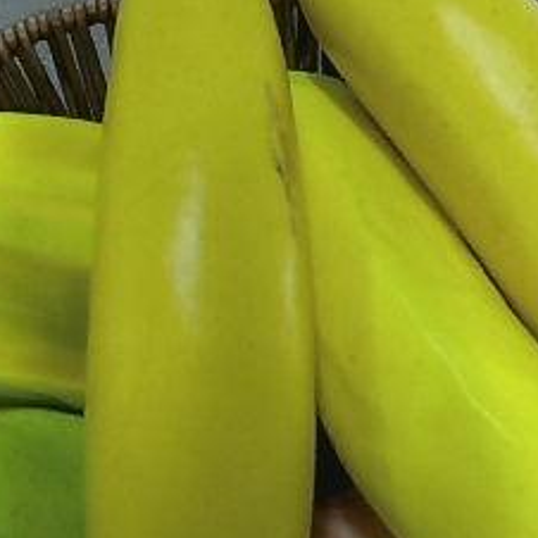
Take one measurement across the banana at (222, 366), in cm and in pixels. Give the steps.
Actual span ~ 3.7 cm
Edges: (86, 365), (313, 368)
Apparent span = sqrt((313 - 86)**2 + (368 - 365)**2) = 227 px
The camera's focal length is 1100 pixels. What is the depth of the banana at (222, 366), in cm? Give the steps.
Distance from the camera = focal length * actual span / apparent span = 1100 * 3.7 / 227 = 17.9 cm
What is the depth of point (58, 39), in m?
0.283
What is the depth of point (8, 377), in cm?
23.5
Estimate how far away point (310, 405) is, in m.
0.183
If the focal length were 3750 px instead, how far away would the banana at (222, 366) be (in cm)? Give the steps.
Distance from the camera = focal length * actual span / apparent span = 3750 * 3.7 / 227 = 61.1 cm
